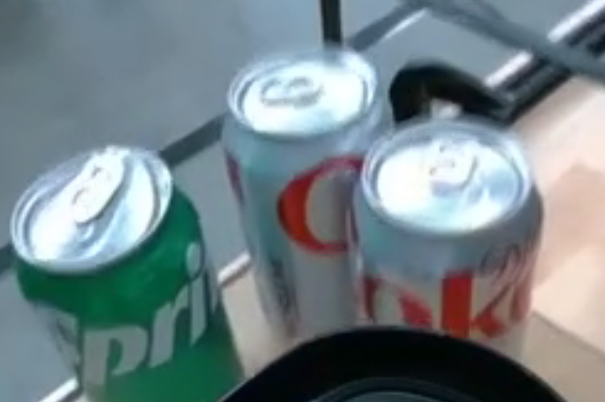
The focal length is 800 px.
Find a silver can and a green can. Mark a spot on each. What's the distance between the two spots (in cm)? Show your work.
Silver can: at (450, 210), depth ≈ 24.7 cm
Green can: at (109, 245), depth ≈ 25.1 cm
Gap across the image ≈ 10.7 cm
Depth gap = 25.1 - 24.7 = 0.4 cm
Distance = sqrt(gap across the image^2 + depth gap^2) = sqrt(10.7^2 + 0.4^2) = 10.7 cm
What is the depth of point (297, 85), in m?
0.293
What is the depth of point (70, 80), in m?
2.045
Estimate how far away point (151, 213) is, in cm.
25.8
